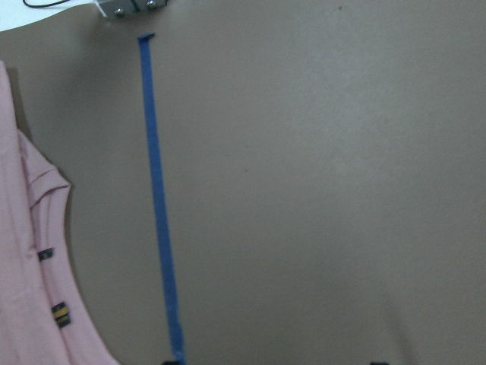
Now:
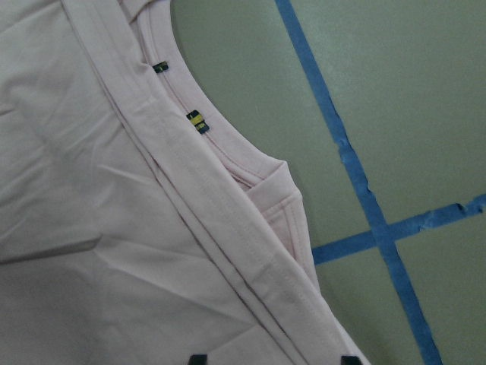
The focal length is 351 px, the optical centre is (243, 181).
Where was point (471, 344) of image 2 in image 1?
out of view
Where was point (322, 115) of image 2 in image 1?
[162, 329]
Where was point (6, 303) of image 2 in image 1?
out of view
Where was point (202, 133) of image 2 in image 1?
[62, 327]
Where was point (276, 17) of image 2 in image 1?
[149, 223]
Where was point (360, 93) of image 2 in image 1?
[199, 313]
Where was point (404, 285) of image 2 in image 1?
out of view
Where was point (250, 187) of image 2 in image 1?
out of view
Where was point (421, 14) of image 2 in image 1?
[270, 240]
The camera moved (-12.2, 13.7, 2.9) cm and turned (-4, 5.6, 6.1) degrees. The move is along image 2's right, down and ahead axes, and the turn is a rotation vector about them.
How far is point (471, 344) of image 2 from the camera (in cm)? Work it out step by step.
Same point in image 1: out of view, so can't triangulate
Depth by eye ≈ 18.5 cm
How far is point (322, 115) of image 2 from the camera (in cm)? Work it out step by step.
Same point in image 1: (162, 329)
Lens distortion: small
Corrected for the turn = (162, 329) rotated by (4, -5.6, -6.1) degrees = (143, 314)
Shift in y = 314 - 115 = 199 px
Pixels from centre = 314 - 181 = 133 px
Depth = (focal length × move down - pixels from centre × move ahead) / shift = (351 × 13.7 - 133 × 2.9) / 199 = (4808.7 - 385.7) / 199 = 4423 / 199 = 22.2 cm
